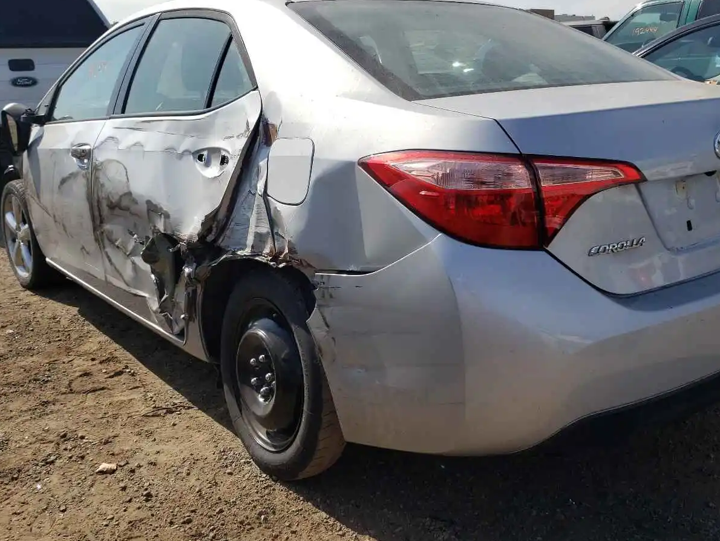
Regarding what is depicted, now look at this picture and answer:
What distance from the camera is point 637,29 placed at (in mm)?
9004

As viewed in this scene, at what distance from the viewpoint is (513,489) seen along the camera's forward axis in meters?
2.51

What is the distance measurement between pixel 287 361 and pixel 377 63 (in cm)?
94

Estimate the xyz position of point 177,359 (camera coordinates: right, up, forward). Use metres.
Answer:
(-0.87, -0.42, 3.72)

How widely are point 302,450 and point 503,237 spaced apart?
0.98 metres

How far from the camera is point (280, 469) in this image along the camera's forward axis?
99.0 inches

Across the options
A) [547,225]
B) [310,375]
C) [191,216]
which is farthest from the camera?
[191,216]

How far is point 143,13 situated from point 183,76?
668mm

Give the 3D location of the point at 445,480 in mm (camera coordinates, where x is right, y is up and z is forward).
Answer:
(284, -697, 2588)

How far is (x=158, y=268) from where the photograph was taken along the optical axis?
2947 millimetres

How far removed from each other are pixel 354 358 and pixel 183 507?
0.88 m

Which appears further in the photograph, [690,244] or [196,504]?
[196,504]

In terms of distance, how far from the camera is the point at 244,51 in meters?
2.58

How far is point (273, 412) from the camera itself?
2462mm

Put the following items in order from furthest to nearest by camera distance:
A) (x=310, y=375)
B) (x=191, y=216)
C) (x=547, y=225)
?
(x=191, y=216), (x=310, y=375), (x=547, y=225)

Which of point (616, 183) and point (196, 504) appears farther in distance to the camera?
point (196, 504)

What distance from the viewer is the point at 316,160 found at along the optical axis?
2122 mm

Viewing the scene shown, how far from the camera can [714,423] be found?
2.83 metres

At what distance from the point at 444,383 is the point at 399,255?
337 millimetres

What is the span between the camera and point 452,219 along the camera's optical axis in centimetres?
185

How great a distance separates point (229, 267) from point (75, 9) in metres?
6.52

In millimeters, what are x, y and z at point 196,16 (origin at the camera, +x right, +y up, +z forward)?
(-638, 992, 2987)

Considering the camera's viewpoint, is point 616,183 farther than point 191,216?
No
